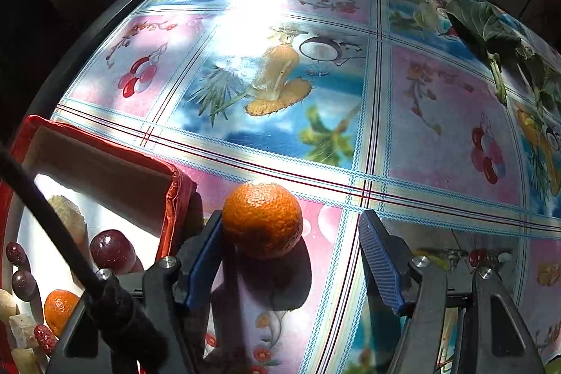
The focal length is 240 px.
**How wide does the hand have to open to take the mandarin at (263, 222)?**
Somewhere near 1.3 inches.

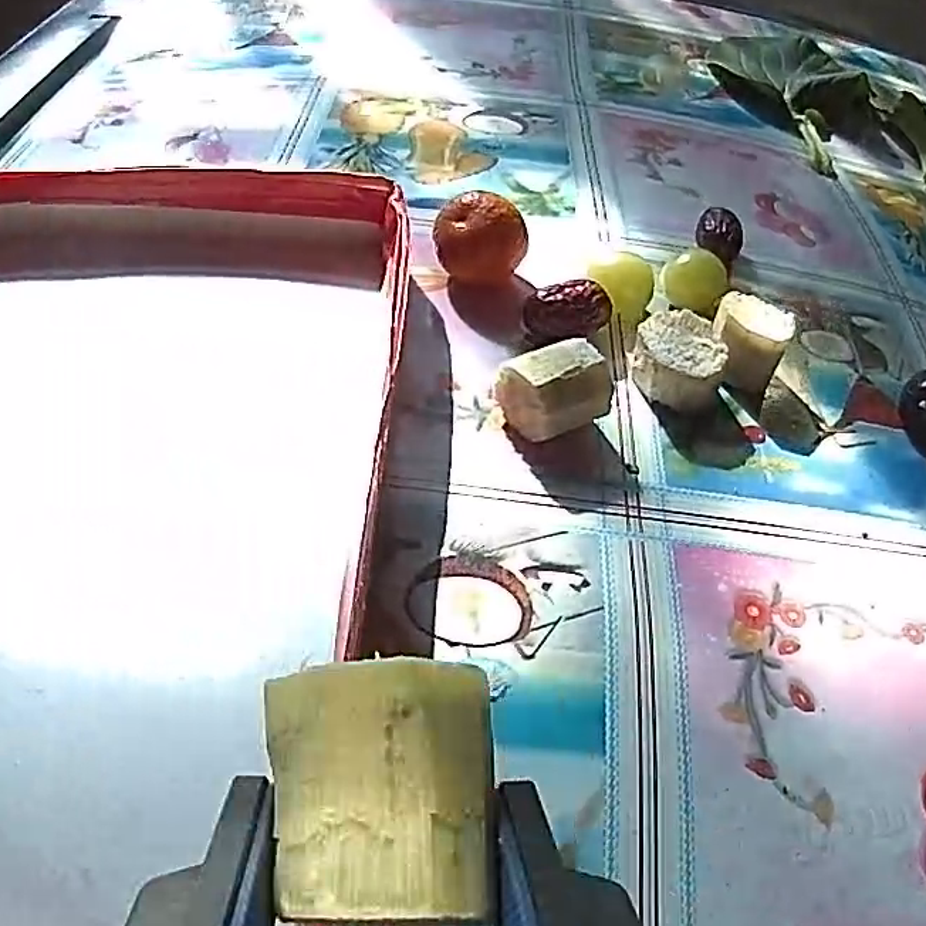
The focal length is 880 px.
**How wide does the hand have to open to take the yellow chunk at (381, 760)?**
Somewhere near 1.1 inches.

